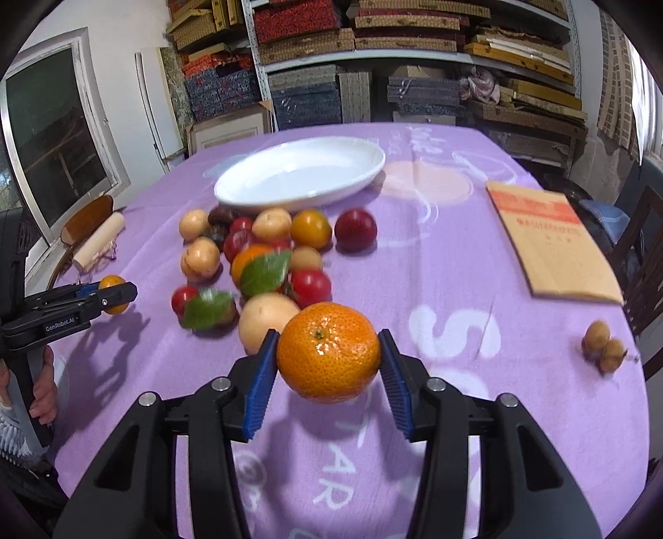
Looking at this photo, would you say the pebbly bright-orange mandarin located at (327, 357) is nearer to the camera than the red header located at (535, 205)? Return a boolean.
True
Which is the more faraway one, the surface at (205, 341) or the surface at (323, 260)?
The surface at (323, 260).
Let me know the depth of the surface at (160, 171). Use inches. Roughly is fine. Spell it out.
Fifty-one inches.
Which one is closer up, the surface at (485, 185) or the surface at (488, 362)?
The surface at (488, 362).
